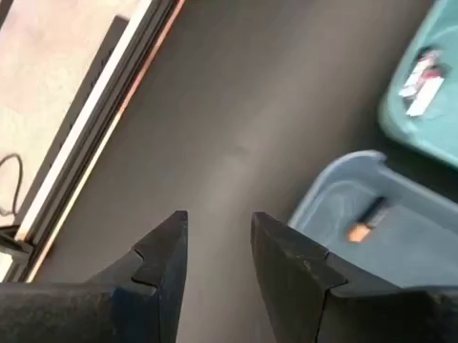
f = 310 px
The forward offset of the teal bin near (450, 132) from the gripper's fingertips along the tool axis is 18 cm.
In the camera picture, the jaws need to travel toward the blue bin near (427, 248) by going down.
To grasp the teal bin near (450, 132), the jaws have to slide right.
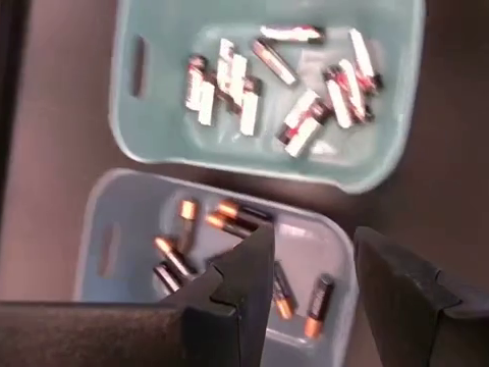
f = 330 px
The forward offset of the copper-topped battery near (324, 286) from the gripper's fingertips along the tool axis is 13 cm.
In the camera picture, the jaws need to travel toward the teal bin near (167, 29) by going up.
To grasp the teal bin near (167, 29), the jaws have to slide left.
